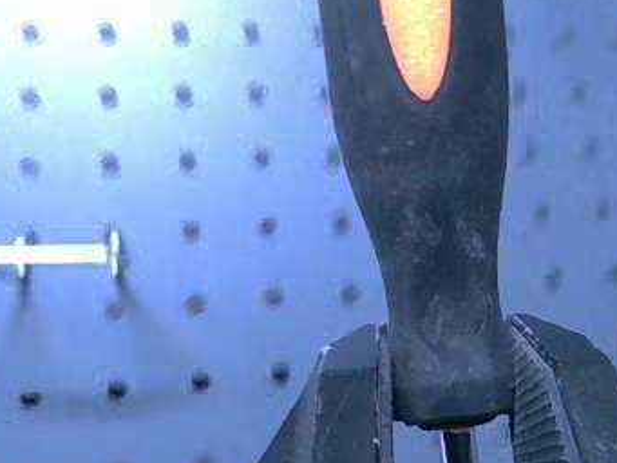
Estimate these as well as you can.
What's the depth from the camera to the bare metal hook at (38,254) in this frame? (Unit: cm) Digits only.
24.3

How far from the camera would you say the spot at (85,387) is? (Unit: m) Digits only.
0.228

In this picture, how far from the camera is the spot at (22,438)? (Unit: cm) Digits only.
22.3

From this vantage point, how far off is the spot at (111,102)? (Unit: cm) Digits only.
26.3

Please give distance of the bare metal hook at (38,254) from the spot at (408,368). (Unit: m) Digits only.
0.183

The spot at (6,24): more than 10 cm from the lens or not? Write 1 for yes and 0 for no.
1

